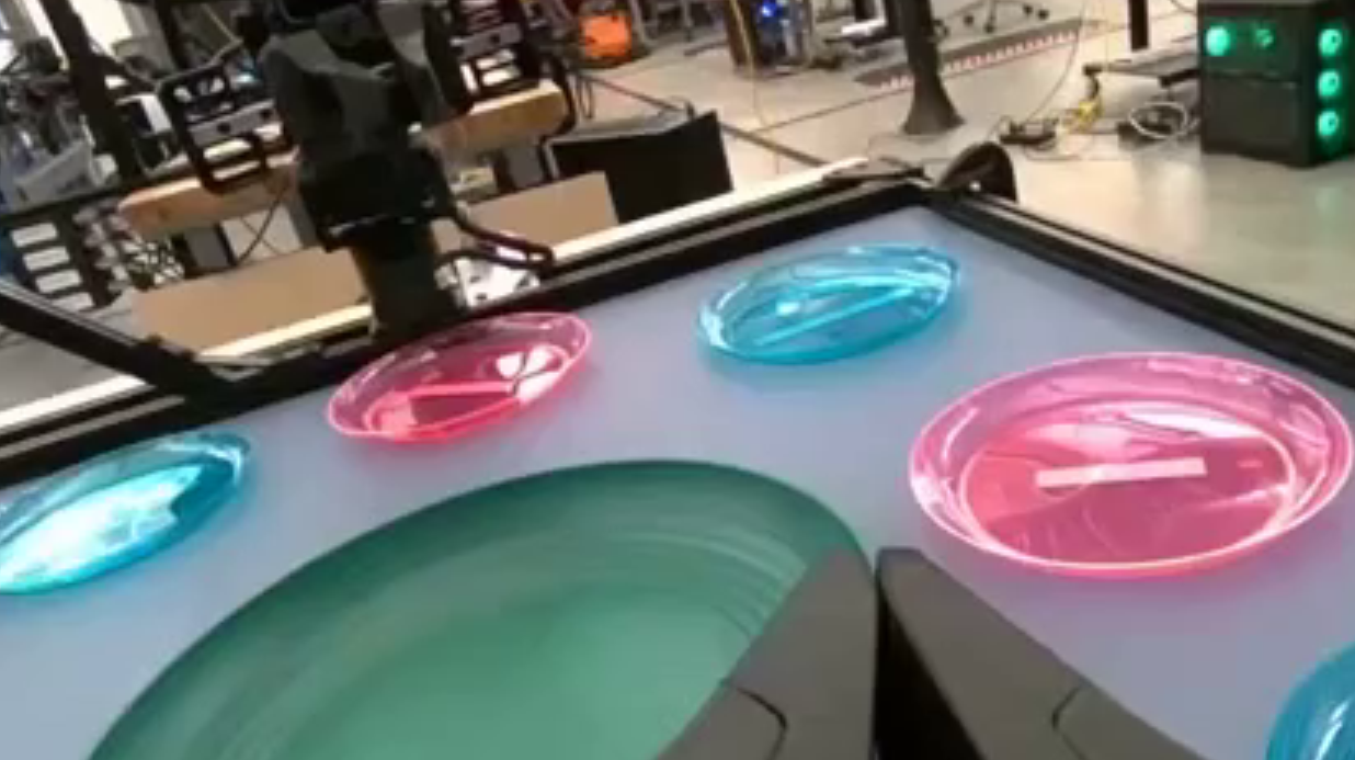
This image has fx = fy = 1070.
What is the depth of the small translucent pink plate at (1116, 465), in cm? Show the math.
Physical span ≈ 15.5 cm
Edges: (912, 477), (1352, 454)
Apparent span = sqrt((1352 - 912)^2 + (477 - 454)^2) = 441 px
Distance from the camera = focal length * physical span / apparent span = 1070 * 15.5 / 441 = 37.6 cm
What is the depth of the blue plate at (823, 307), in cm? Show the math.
Physical span ≈ 14.5 cm
Edges: (705, 335), (955, 277)
Apparent span = sqrt((955 - 705)^2 + (335 - 277)^2) = 257 px
Distance from the camera = focal length * physical span / apparent span = 1070 * 14.5 / 257 = 60.4 cm
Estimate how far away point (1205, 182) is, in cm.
329.0
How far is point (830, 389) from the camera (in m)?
0.531
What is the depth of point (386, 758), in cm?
33.6
